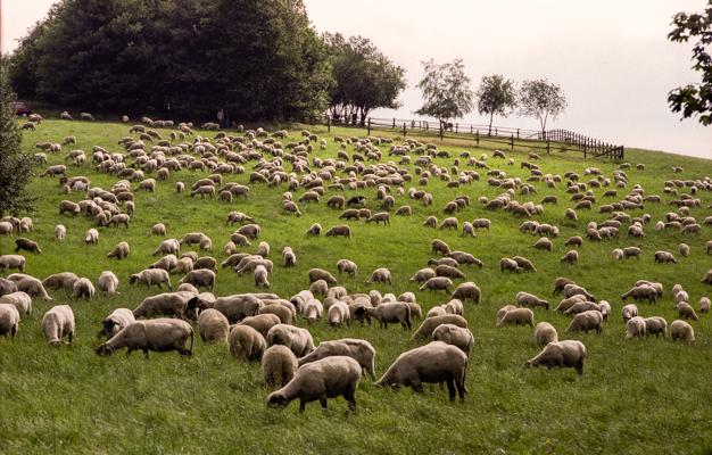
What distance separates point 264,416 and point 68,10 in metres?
76.7

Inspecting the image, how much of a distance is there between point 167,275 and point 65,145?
31.2 meters

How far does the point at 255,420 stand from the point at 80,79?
73.0 metres

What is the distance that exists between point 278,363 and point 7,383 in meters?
5.24

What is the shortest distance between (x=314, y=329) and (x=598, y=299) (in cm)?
1534

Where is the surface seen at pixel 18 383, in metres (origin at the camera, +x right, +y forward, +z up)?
(-6.48, 13.62, -3.01)

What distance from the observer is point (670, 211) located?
48.2 m

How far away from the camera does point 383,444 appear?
11.1m

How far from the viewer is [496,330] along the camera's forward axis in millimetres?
21797

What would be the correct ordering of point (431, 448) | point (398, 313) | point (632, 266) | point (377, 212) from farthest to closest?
1. point (377, 212)
2. point (632, 266)
3. point (398, 313)
4. point (431, 448)

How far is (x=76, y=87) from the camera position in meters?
76.1

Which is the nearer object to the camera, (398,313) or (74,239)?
(398,313)

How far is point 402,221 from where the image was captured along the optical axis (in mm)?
41844

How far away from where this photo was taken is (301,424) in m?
11.7

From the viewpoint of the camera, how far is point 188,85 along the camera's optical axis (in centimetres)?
7775

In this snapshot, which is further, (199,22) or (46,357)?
(199,22)

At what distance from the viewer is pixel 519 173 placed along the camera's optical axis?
191 ft

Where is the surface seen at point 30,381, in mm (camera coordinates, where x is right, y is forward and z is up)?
(-6355, 13820, -3006)

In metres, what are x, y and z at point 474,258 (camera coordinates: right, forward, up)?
(5.74, 34.25, -1.51)

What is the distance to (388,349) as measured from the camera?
1730cm

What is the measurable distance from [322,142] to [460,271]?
105ft

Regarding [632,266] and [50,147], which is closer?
[632,266]

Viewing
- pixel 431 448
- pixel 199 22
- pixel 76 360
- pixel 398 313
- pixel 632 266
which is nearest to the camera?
pixel 431 448
